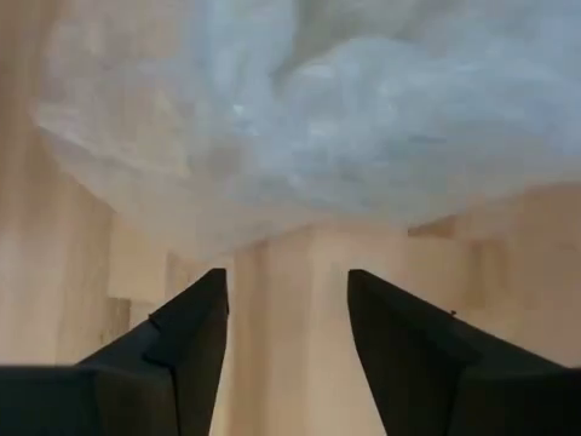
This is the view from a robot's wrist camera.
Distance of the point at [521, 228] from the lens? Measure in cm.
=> The camera is 18.8 centimeters from the point at [521, 228].
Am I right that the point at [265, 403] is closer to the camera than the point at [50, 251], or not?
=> yes
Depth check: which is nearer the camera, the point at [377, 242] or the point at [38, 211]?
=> Should be the point at [377, 242].
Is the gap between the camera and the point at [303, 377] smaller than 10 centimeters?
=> no
